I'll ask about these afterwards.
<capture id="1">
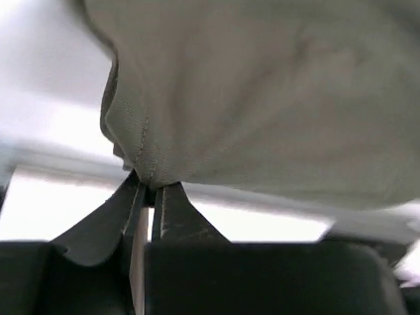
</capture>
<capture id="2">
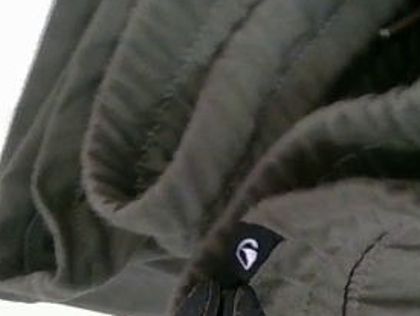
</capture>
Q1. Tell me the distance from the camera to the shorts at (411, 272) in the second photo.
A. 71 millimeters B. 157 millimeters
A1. B.

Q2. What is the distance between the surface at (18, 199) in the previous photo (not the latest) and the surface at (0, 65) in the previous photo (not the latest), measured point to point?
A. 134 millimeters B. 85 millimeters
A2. A.

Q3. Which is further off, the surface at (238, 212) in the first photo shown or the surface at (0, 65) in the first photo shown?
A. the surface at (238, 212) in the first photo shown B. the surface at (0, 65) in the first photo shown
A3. A.

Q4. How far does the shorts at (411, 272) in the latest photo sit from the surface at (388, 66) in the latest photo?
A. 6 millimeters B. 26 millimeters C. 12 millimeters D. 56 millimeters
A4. D.

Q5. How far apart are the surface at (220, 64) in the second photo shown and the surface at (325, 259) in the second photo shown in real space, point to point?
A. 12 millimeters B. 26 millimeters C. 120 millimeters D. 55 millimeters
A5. D.

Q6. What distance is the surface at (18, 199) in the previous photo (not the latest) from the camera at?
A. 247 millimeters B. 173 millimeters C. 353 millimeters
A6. C.

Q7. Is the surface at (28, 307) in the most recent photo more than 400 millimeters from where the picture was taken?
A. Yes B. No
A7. B.

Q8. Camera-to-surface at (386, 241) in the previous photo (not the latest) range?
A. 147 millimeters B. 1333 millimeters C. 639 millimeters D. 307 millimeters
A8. C.

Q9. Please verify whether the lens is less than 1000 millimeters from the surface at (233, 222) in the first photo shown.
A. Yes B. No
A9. A.

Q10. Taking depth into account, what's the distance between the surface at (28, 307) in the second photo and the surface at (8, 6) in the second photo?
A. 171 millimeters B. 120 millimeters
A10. B.

